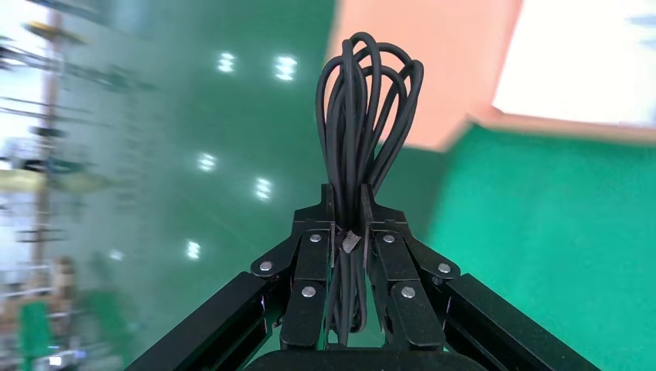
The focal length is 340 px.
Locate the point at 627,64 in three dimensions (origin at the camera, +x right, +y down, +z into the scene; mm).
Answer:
(283, -119, 316)

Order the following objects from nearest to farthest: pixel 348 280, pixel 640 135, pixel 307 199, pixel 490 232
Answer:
pixel 348 280 < pixel 640 135 < pixel 490 232 < pixel 307 199

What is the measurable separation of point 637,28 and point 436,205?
26.0 cm

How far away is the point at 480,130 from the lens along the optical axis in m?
0.408

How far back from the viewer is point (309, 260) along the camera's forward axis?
0.109 metres

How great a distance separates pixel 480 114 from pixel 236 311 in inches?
15.30

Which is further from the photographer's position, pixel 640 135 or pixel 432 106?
pixel 432 106

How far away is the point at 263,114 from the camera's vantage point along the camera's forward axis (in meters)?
0.692

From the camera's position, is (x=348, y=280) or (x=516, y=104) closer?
(x=348, y=280)

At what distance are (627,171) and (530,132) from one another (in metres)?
0.093

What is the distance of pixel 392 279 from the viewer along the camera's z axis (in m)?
0.100

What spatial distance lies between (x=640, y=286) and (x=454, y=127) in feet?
0.784

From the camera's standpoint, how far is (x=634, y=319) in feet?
1.026

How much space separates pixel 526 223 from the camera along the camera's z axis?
375 mm

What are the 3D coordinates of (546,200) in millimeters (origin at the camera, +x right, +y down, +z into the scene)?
(237, 12, 363)

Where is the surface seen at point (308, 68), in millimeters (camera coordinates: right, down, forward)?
(-36, -215, 594)

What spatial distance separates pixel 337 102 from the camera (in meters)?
0.157

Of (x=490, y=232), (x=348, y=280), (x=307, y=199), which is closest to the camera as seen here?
(x=348, y=280)

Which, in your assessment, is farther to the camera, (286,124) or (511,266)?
(286,124)

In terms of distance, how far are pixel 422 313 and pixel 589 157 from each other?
35.4 centimetres

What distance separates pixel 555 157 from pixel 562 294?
14.5cm

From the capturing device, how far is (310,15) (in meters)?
0.588

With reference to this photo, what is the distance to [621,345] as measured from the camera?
31.9 centimetres
